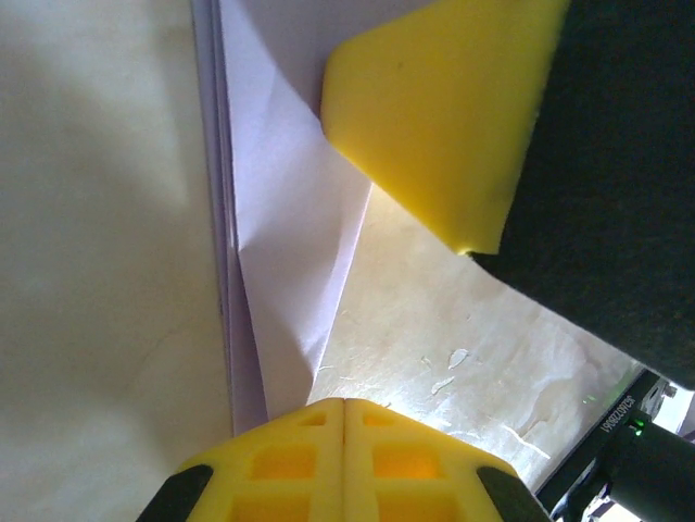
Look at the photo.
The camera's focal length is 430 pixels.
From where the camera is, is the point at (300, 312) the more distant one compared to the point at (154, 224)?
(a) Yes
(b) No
a
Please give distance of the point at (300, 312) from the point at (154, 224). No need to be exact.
0.03 m
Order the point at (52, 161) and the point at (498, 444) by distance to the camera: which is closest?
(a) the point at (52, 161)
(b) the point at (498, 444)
a
